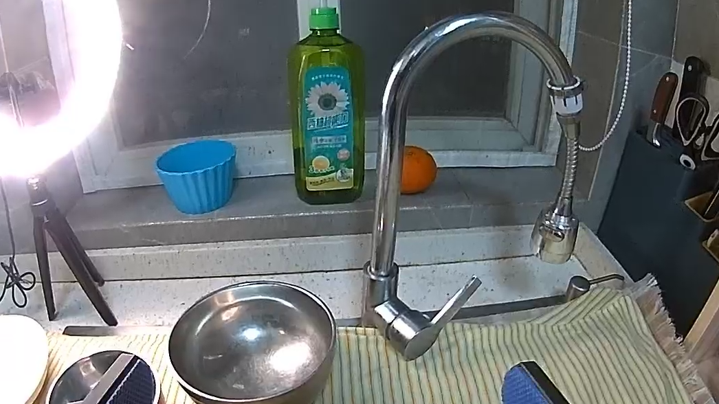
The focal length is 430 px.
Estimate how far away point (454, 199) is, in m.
0.562
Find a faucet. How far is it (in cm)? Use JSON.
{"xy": [412, 332], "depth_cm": 38.1}
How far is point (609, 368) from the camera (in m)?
0.352
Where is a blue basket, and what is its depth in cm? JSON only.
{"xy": [190, 176], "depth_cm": 50.1}
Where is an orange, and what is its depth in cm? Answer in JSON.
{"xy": [419, 167], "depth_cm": 54.0}
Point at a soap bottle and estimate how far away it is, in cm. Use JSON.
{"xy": [324, 62], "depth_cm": 44.7}
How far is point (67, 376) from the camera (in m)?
0.320
